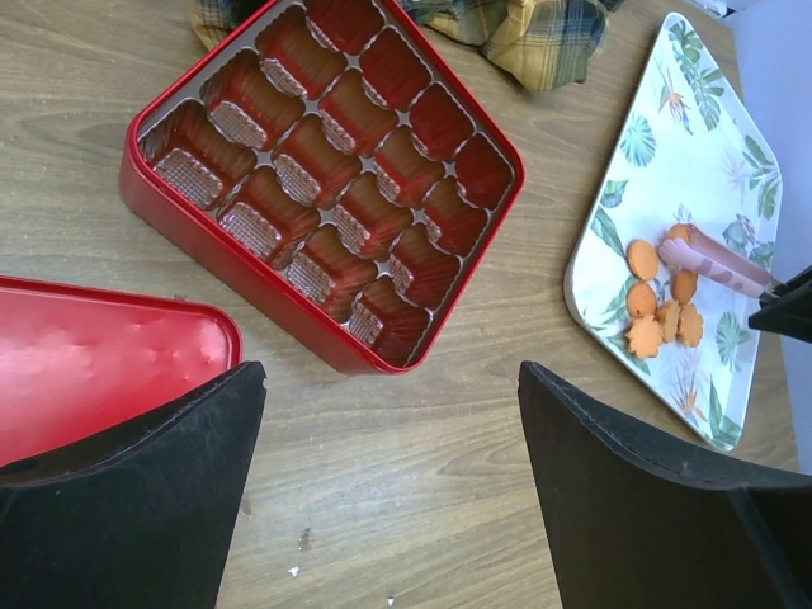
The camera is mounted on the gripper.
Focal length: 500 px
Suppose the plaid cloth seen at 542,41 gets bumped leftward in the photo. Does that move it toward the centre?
Yes
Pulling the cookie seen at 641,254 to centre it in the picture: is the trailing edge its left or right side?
Right
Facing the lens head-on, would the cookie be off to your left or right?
Left
